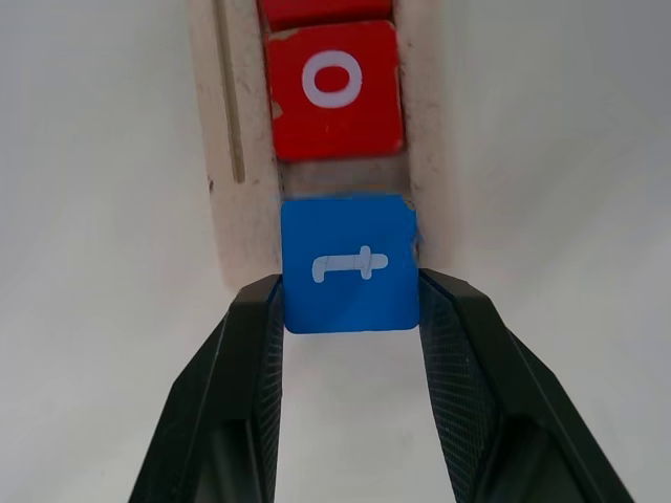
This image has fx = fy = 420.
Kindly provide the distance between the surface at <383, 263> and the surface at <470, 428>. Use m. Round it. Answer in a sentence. The estimated distance from the surface at <470, 428> to the surface at <383, 263> is 0.04 meters.
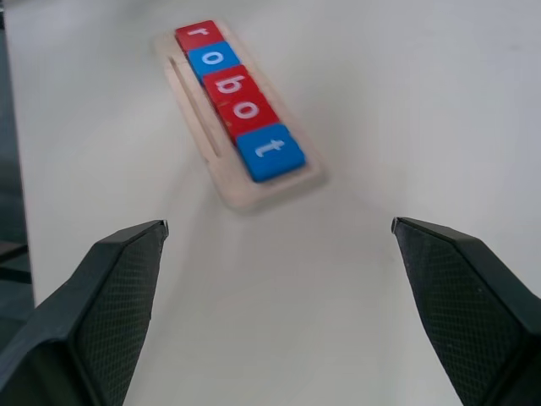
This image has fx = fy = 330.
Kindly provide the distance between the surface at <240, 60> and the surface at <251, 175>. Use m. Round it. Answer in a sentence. The estimated distance from the surface at <251, 175> to the surface at <240, 60> is 0.10 meters.
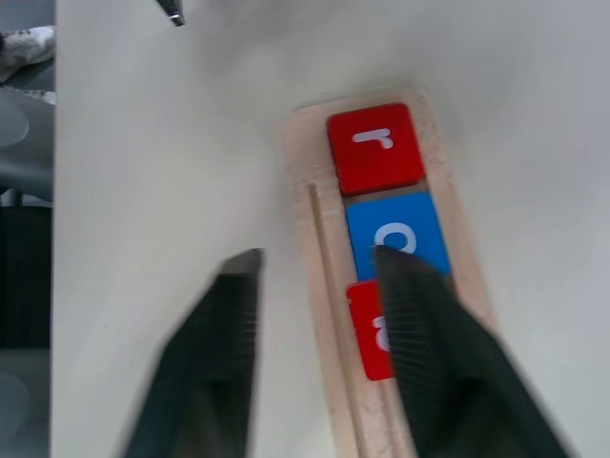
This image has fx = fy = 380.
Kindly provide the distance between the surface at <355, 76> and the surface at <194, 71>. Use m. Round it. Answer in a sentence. The estimated distance from the surface at <194, 71> to the surface at <355, 76> is 0.08 meters.
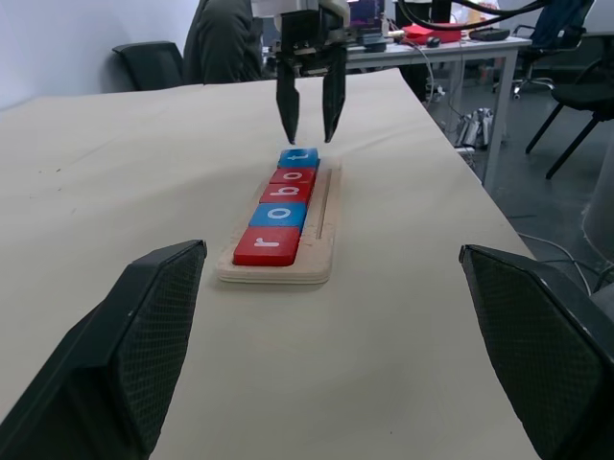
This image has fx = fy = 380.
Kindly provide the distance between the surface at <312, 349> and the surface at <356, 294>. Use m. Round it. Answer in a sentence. The estimated distance from the surface at <356, 294> to the surface at <312, 349> is 0.04 meters.
